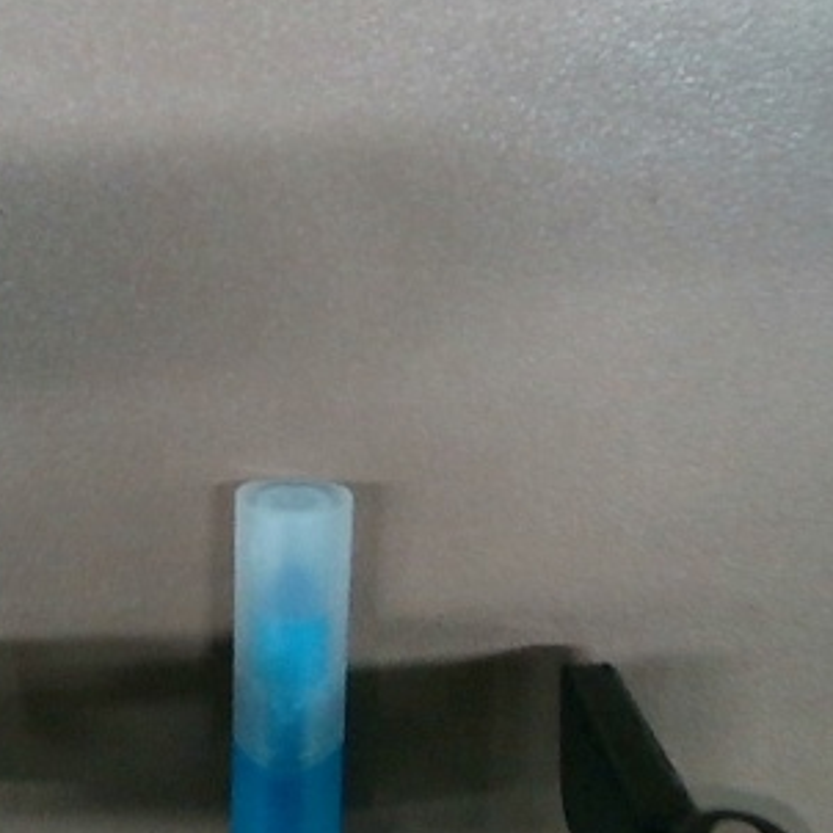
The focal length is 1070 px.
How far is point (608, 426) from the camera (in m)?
0.144
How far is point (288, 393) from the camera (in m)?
0.145
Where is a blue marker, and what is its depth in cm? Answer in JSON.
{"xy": [296, 525], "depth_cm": 14.3}
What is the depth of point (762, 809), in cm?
15.3
